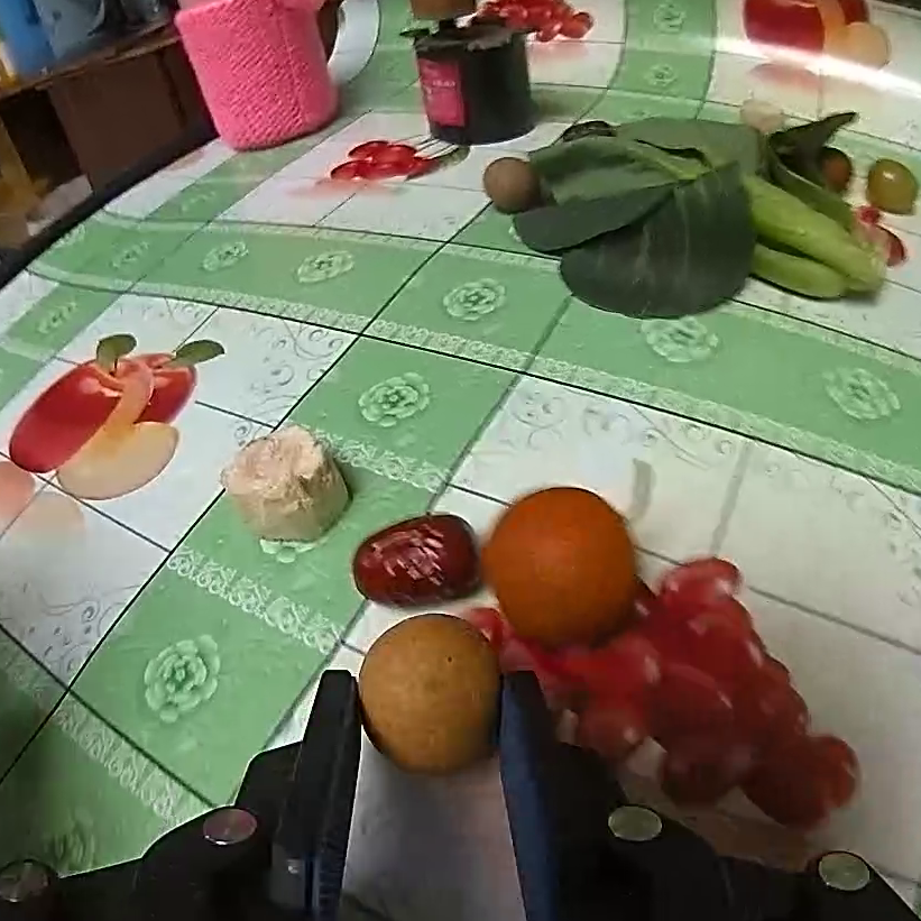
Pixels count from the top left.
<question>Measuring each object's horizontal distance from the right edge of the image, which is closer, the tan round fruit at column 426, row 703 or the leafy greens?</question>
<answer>the leafy greens</answer>
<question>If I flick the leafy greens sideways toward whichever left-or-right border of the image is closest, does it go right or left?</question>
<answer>right</answer>
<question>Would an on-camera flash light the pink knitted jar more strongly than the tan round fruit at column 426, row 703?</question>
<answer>no</answer>
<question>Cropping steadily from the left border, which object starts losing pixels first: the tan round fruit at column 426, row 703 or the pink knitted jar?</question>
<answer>the pink knitted jar</answer>
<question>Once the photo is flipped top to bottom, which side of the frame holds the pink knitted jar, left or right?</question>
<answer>left</answer>
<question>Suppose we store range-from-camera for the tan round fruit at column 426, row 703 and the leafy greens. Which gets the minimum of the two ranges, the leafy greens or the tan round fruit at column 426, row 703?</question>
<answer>the tan round fruit</answer>
